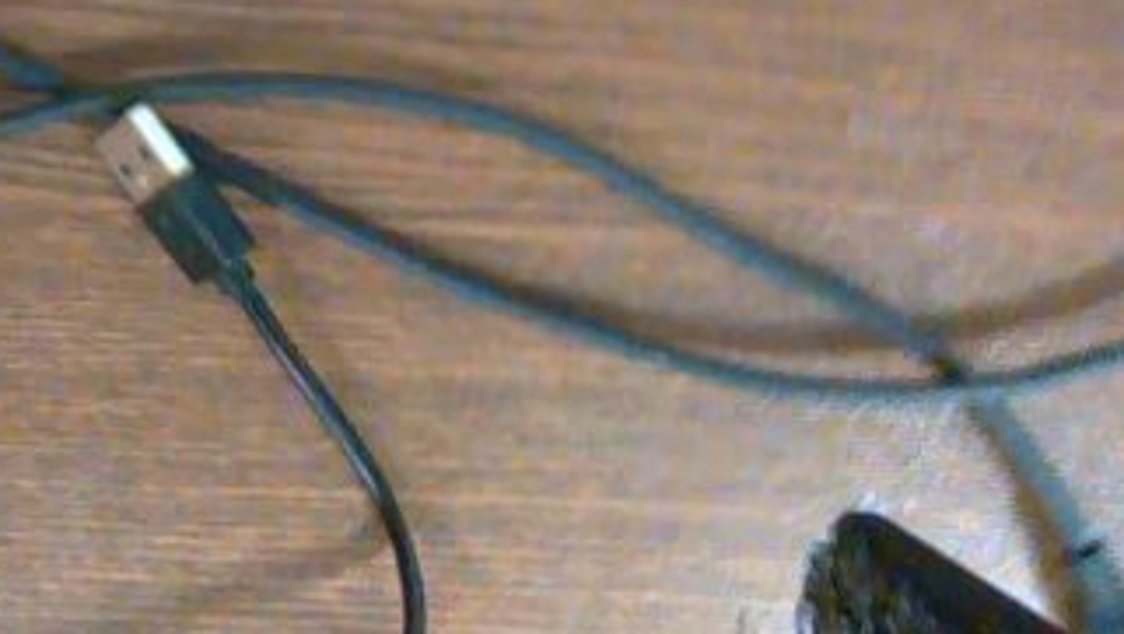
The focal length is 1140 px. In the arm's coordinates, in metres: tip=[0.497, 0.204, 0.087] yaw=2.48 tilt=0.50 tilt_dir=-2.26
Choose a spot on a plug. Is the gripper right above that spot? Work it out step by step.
Plug: at (183, 211)
Going straight down, the gripper lands at: (385, 391)
Gap right in the picture ≈ -0.033 m
Gap up in the picture ≈ 0.030 m
Picture right, in the arm's axes = (cos(yaw), sin(yaw)) = (cos(2.48), sin(2.48)) = (-0.789, 0.614)
Picture up, in the arm's axes = (-sin(yaw), cos(yaw)) = (-0.614, -0.789)
Move = gap right × picture right + gap up × picture up = -0.033 × (-0.789, 0.614) + 0.030 × (-0.614, -0.789) = (0.008, -0.044) m
Target = tip + move = (0.497, 0.204) + (0.008, -0.044) = (0.505, 0.160) m
Length of the move = √(0.008² + (-0.044)²) = 0.045 m
Lined up (within 0.02 m)? 0.045 ≥ 0.02, so no
